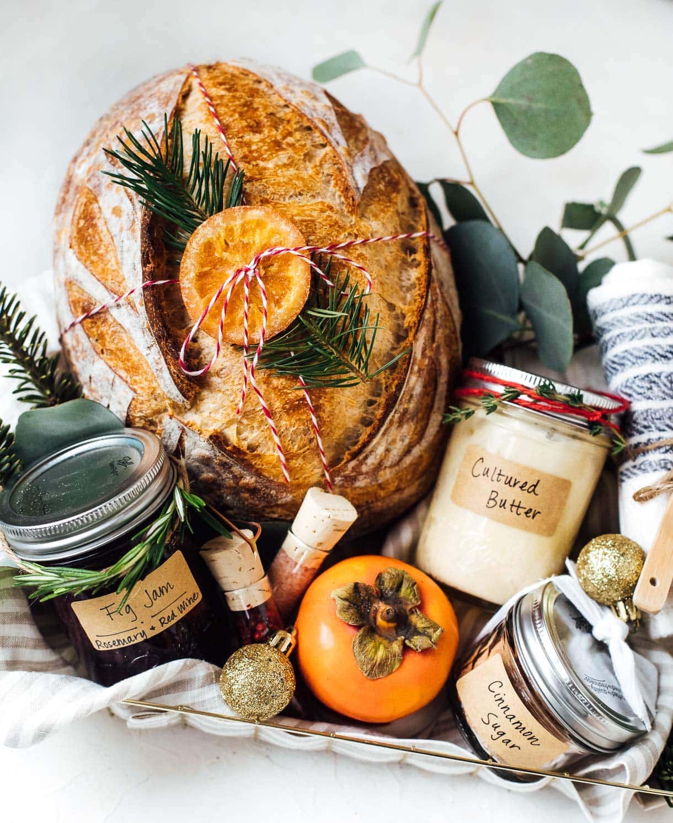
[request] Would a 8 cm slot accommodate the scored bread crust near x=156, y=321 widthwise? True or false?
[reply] False.
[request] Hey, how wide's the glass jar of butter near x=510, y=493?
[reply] 6.5 cm.
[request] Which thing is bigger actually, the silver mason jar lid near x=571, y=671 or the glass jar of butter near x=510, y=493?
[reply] The glass jar of butter.
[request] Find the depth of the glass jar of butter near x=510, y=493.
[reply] 42.2 cm.
